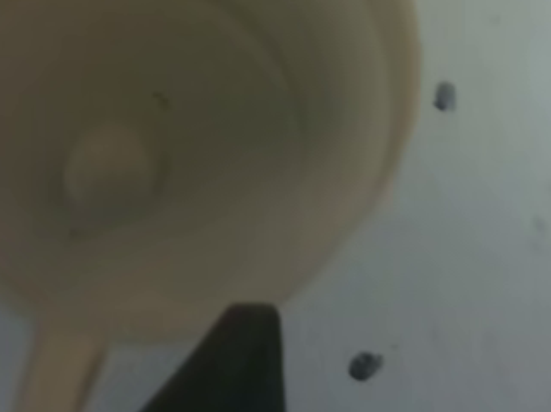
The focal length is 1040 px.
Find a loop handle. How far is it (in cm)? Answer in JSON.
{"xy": [54, 395], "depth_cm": 19.1}
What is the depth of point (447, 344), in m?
0.247
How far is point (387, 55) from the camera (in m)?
0.201
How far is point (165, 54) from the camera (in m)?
0.173
